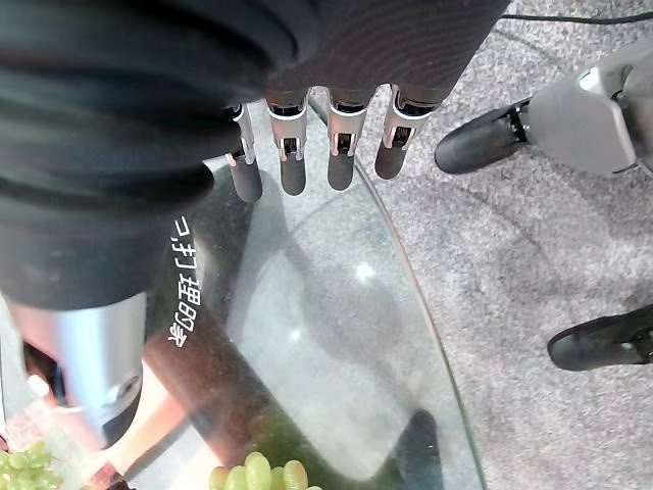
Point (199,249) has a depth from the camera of 27 centimetres.
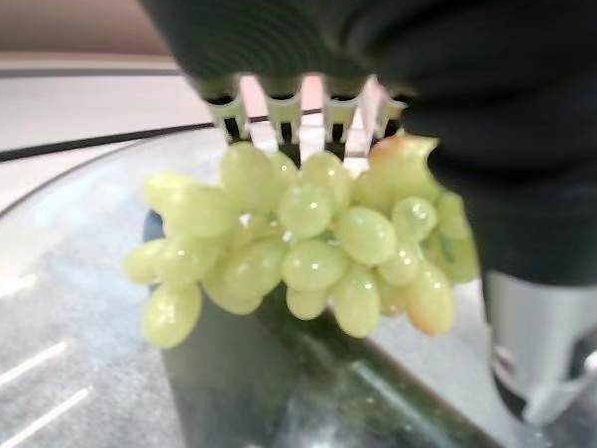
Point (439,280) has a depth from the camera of 11 centimetres.
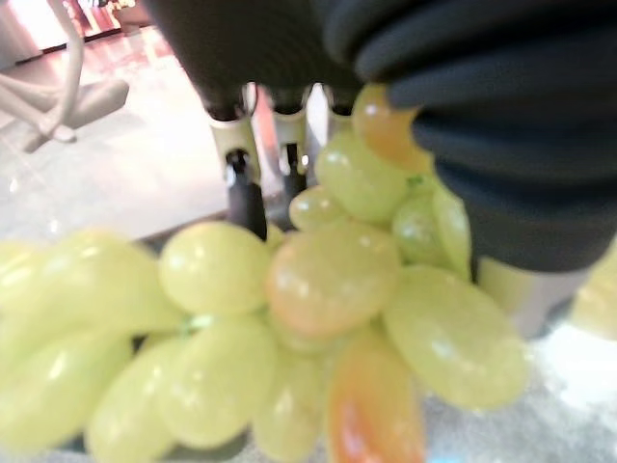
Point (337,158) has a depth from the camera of 11 centimetres.
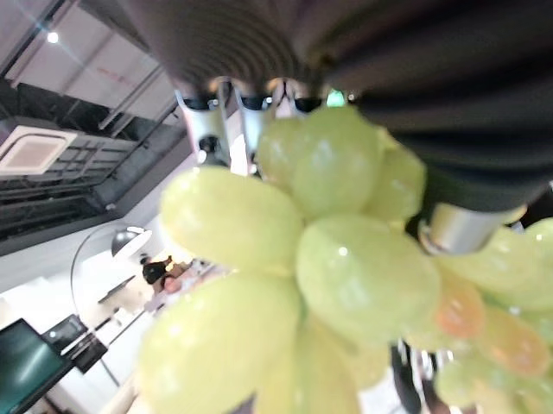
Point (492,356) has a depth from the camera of 10 centimetres.
